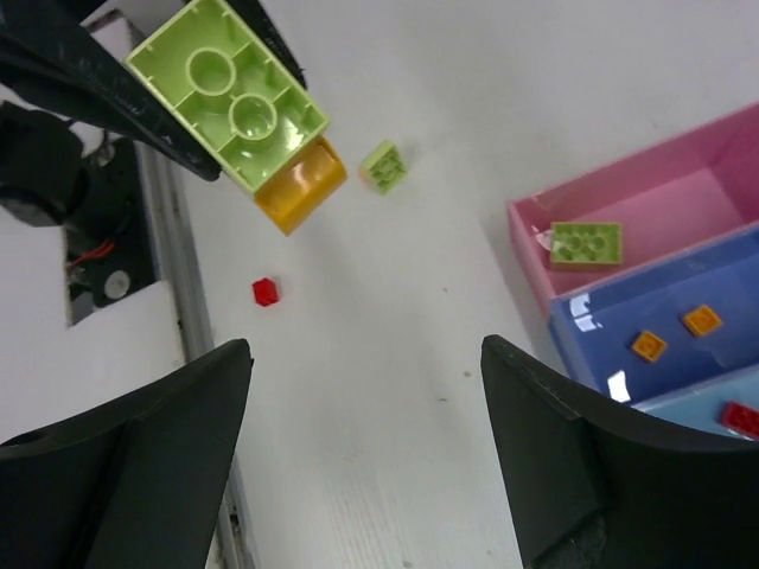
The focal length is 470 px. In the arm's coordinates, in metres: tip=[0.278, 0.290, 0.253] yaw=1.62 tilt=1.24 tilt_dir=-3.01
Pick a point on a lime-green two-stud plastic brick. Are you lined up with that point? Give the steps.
Lime-green two-stud plastic brick: pixel (204, 64)
Where the gripper would land if it went straight down: (450, 414)
Error right in the picture ≈ -0.032 m
Error up in the picture ≈ 0.073 m
Picture right, in the arm's axes = (cos(yaw), sin(yaw)) = (cos(1.62), sin(1.62)) = (-0.049, 0.999)
Picture up, in the arm's axes = (-sin(yaw), cos(yaw)) = (-0.999, -0.049)
Move = error right · picture right + error up · picture up = -0.032 · (-0.049, 0.999) + 0.073 · (-0.999, -0.049) = (-0.071, -0.036) m
New position = tip + move = (0.278, 0.290) + (-0.071, -0.036) = (0.207, 0.254) m
Distance to move = √((-0.071)² + (-0.036)²) = 0.080 m
Lined up (within 0.02 m)? 0.080 ≥ 0.02, so no
